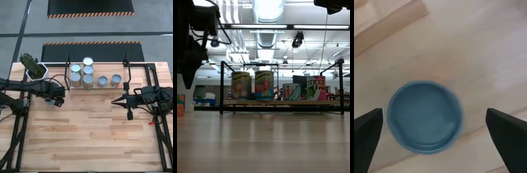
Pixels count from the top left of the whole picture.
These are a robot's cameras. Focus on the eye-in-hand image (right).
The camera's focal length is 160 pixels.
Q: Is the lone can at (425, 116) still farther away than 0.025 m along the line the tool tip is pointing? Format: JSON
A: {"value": true}
